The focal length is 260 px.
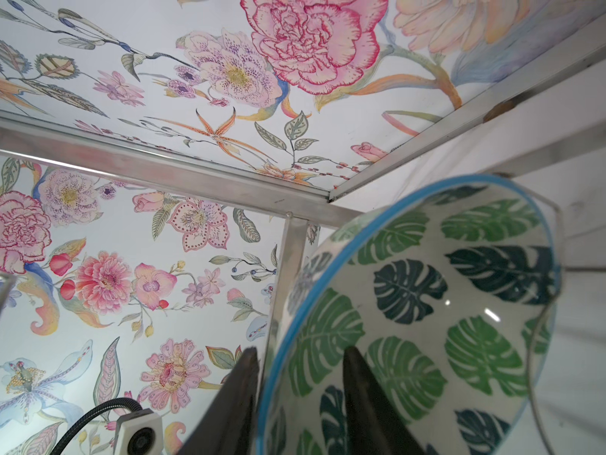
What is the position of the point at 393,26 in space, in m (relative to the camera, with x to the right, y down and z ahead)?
(0.075, -0.156, 0.206)

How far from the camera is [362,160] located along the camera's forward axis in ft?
1.51

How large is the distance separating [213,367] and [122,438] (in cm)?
43.5

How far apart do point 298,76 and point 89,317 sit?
66.1 cm

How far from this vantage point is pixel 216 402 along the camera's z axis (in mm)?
69

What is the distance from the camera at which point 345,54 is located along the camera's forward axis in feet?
0.80

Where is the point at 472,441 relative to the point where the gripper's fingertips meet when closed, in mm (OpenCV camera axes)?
(75, 37, 16)

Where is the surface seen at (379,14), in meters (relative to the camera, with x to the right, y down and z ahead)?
(0.062, -0.160, 0.199)

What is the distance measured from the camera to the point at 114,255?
0.59m

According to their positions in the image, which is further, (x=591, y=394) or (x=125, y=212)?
(x=125, y=212)

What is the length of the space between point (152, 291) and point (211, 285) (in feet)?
0.44

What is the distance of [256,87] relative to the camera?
0.32 meters

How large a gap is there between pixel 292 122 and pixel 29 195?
2.086ft

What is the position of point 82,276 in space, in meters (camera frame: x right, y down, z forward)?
(-0.505, 0.106, 0.573)

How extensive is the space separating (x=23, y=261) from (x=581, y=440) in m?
0.86

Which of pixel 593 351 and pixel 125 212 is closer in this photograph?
pixel 593 351

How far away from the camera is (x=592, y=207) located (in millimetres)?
138

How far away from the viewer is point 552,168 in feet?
0.52

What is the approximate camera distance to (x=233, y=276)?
0.65 metres

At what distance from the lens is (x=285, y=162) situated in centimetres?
54.2

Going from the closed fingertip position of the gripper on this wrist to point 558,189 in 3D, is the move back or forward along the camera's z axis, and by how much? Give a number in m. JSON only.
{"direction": "forward", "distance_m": 0.058}

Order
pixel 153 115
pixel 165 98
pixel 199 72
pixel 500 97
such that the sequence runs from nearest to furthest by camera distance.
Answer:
pixel 500 97, pixel 199 72, pixel 165 98, pixel 153 115

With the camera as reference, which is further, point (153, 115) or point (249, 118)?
point (153, 115)

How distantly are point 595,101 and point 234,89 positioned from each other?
336 millimetres

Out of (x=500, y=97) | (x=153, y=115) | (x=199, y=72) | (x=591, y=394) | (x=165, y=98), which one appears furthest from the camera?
(x=153, y=115)

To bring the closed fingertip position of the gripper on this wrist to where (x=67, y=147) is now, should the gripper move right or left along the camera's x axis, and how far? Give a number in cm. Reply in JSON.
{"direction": "left", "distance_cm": 11.5}

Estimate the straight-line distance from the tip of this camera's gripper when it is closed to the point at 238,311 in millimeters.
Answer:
592
